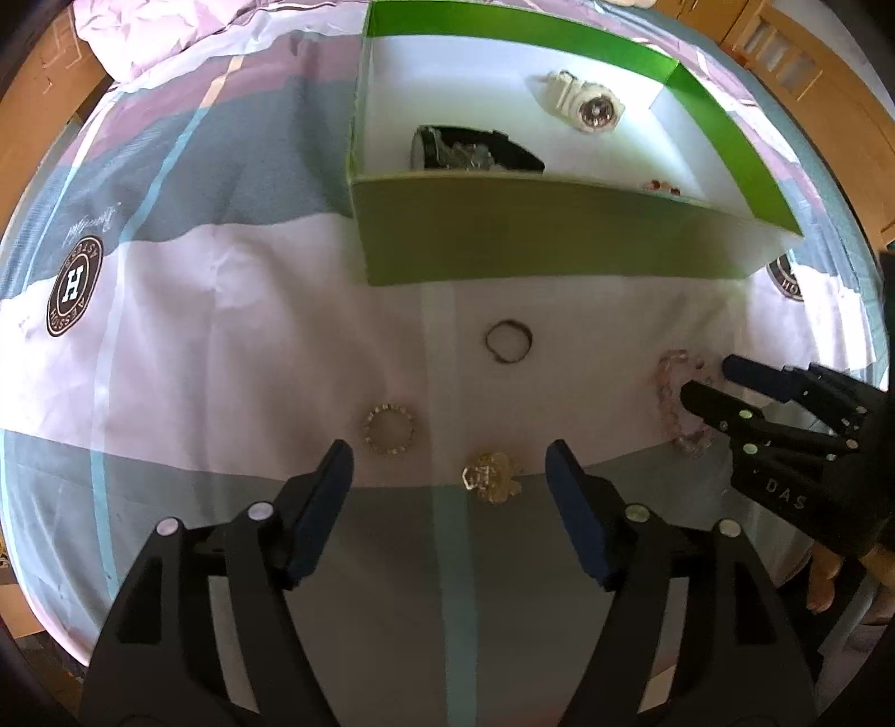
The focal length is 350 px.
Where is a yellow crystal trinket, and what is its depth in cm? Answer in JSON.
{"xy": [493, 476], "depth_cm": 13.0}
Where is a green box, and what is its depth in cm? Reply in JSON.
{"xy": [532, 235], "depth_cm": 13.0}
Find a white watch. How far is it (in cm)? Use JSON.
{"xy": [588, 107], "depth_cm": 18.6}
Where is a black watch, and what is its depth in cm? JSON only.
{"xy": [476, 151], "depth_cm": 17.4}
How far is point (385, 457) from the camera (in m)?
0.14
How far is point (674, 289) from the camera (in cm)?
18.0
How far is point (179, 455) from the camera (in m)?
0.12
